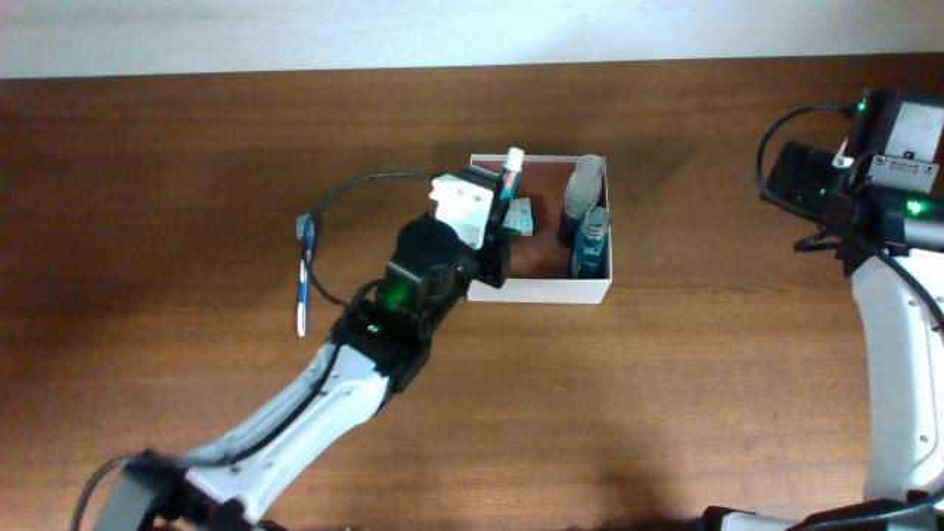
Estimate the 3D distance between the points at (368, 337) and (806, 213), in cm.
44.6
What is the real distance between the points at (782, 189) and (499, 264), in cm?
30.4
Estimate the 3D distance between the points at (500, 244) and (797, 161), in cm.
31.2
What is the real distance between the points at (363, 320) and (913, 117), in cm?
47.7
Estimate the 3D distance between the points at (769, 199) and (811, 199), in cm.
4.6
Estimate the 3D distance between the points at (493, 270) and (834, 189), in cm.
32.4
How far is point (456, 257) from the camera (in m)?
0.577
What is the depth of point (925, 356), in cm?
43.9
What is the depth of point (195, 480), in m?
0.432
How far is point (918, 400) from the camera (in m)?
0.427
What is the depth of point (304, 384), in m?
0.529
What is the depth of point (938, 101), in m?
0.515
